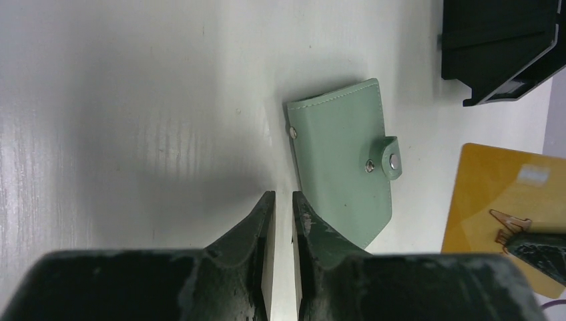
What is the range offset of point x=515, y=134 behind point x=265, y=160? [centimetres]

26.9 cm.

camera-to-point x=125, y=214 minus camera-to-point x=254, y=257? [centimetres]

4.3 cm.

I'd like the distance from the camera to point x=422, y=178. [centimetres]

26.2 cm.

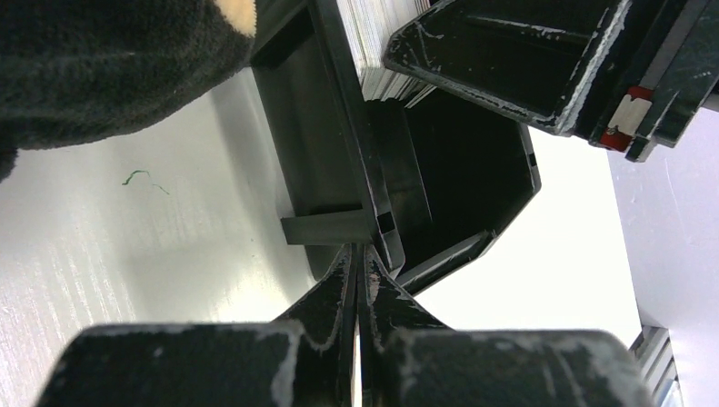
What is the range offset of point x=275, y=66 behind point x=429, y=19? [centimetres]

3.9 cm.

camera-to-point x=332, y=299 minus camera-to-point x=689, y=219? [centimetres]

-40.4 cm.

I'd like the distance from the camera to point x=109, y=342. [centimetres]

3.3 cm.

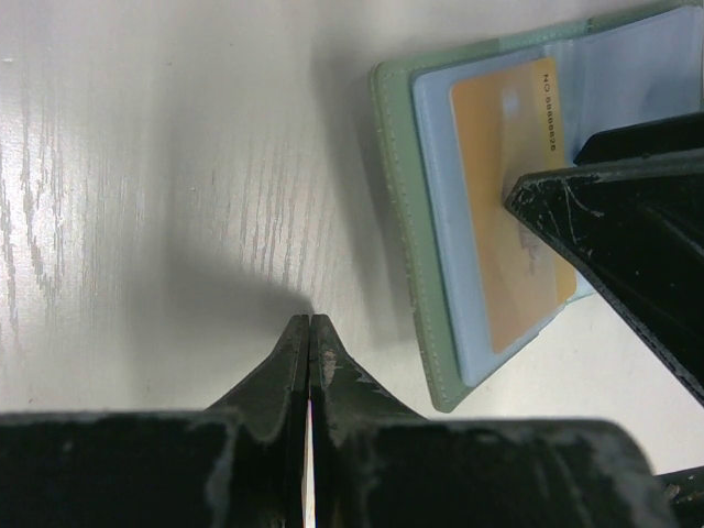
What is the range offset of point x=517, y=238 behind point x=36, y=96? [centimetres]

5.0 cm.

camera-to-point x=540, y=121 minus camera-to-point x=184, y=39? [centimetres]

3.9 cm.

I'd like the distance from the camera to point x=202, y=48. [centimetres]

12.2 cm.

